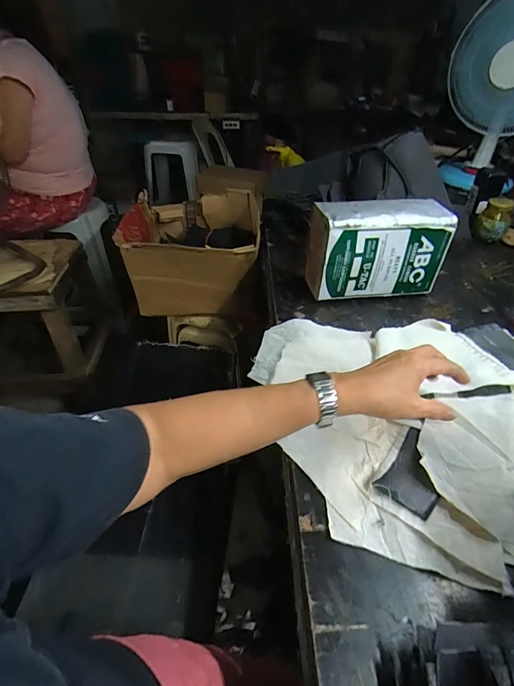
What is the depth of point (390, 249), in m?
0.631
